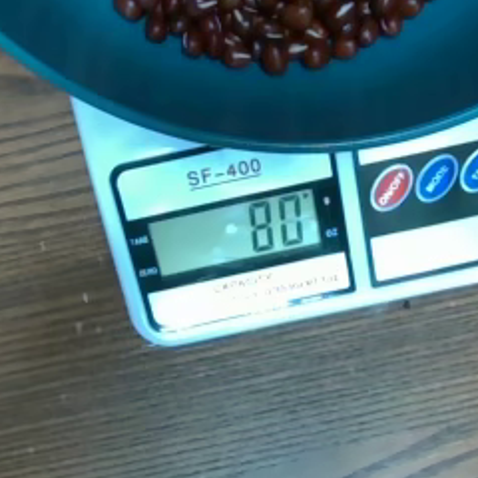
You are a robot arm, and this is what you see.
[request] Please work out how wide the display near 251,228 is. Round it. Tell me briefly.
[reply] The display near 251,228 has a width of 2 cm.
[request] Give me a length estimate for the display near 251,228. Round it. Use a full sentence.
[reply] Judging from the image, the display near 251,228 is about 5 cm long.
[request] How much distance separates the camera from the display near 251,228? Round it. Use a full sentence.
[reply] The camera's distance to the display near 251,228 comes out to 20 cm.
